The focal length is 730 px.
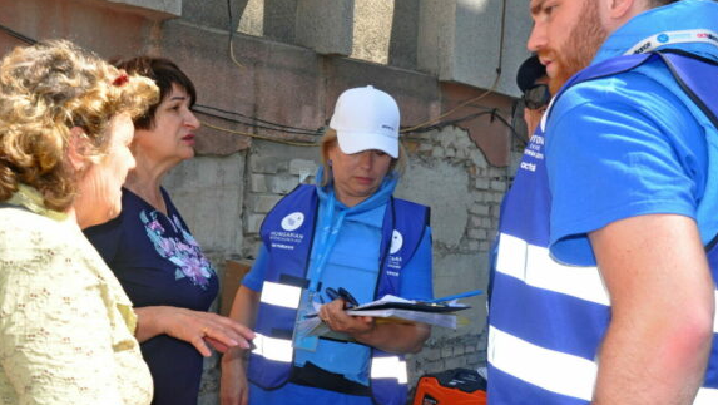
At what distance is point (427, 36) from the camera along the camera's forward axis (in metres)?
5.46

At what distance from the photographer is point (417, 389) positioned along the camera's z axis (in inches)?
169

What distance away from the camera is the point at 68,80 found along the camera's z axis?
1.49 meters

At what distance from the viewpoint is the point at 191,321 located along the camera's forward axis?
2.05 meters

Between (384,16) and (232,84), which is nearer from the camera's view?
(232,84)

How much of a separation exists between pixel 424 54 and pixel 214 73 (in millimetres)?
2052

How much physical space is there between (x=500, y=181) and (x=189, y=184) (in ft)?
10.1

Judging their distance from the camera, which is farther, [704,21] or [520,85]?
[520,85]

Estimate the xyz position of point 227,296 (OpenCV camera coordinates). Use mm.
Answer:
(-703, 502, 3890)

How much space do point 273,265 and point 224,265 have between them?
1.39 m

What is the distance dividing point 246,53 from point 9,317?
3078 millimetres

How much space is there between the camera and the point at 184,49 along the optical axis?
12.4 feet

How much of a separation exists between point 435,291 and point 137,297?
3458mm

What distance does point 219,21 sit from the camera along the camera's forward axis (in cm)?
418

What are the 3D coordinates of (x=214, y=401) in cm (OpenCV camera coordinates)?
(-79, 109, 399)

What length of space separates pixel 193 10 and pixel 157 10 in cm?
57

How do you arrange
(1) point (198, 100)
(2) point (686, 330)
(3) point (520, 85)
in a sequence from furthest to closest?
(1) point (198, 100) → (3) point (520, 85) → (2) point (686, 330)

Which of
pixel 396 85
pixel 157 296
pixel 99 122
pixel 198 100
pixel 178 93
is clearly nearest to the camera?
pixel 99 122

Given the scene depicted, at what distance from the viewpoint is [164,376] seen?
2.22m

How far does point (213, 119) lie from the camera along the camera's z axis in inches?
155

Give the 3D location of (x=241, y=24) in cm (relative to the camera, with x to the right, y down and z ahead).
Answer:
(-70, -106, 431)

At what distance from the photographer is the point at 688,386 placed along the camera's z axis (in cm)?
105

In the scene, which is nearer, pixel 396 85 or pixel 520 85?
pixel 520 85
